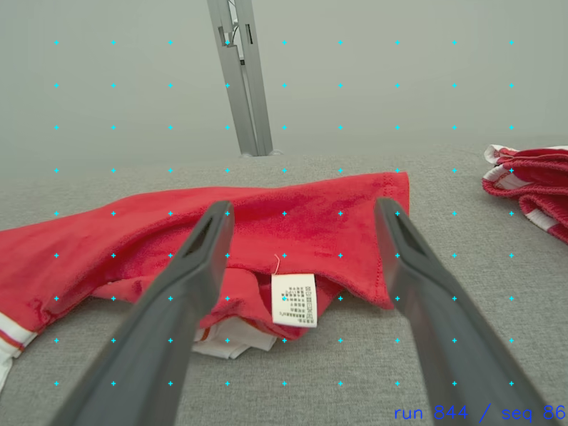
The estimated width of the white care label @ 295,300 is 25 millimetres.
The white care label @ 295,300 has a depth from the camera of 200 millimetres.
